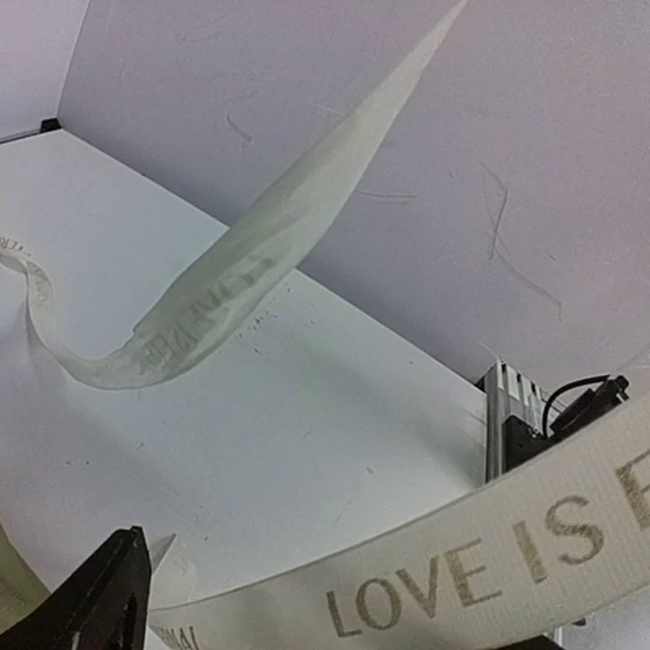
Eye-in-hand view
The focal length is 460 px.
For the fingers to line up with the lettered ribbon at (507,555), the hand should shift 3 cm to the right.
